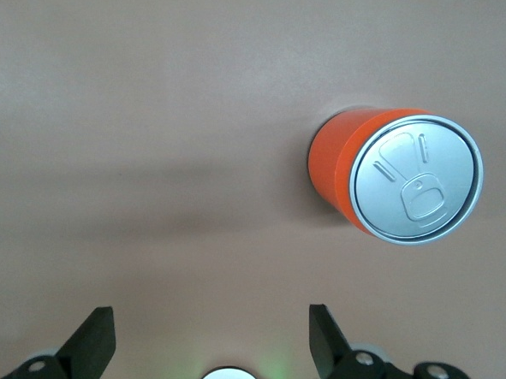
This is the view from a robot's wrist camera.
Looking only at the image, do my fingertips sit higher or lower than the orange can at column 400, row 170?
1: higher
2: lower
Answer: 2
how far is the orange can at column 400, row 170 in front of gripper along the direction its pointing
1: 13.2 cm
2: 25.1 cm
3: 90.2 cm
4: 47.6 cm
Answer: 2
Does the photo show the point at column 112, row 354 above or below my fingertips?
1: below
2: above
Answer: 1
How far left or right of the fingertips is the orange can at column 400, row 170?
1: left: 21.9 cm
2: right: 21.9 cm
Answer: 2
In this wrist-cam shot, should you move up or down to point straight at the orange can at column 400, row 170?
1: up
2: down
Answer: 1
